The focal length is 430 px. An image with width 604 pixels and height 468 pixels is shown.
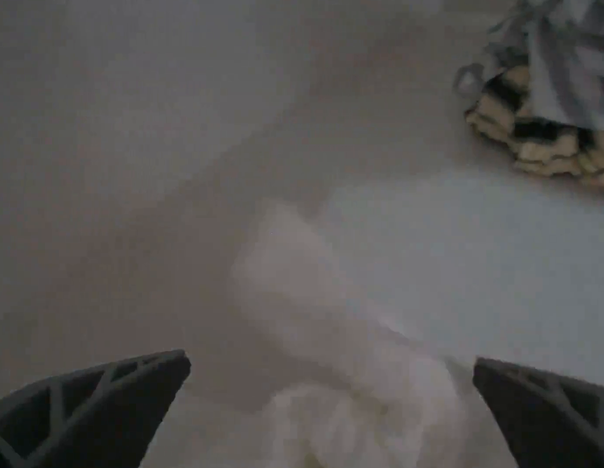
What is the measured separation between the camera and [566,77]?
0.818 ft

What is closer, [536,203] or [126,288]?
[536,203]

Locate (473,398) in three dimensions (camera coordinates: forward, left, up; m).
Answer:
(0.208, -0.088, -0.085)

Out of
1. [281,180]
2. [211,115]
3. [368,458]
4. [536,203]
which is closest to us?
[368,458]

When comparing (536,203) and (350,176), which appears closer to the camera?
(536,203)

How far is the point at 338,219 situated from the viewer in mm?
347

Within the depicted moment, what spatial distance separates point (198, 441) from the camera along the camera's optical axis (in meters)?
0.24

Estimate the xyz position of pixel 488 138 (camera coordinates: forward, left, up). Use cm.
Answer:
(36.5, -16.5, 8.6)

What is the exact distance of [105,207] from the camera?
414 mm

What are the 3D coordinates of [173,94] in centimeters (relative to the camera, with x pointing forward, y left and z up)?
(41.3, 12.6, 13.6)

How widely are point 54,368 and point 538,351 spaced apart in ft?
1.13

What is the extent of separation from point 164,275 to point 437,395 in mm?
245

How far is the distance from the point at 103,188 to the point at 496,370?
1.304ft

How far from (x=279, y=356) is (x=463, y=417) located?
0.386 feet

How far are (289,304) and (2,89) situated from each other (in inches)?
11.17

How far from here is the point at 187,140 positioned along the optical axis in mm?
441

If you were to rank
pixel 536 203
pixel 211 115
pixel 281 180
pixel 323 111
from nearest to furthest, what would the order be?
pixel 536 203
pixel 281 180
pixel 211 115
pixel 323 111

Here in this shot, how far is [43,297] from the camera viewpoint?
0.39 meters

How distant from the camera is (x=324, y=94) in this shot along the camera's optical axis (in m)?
0.52

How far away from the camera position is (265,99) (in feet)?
1.58

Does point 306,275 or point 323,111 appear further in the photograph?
point 323,111

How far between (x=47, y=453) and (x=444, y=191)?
1.040 feet

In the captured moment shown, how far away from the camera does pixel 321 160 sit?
416 millimetres
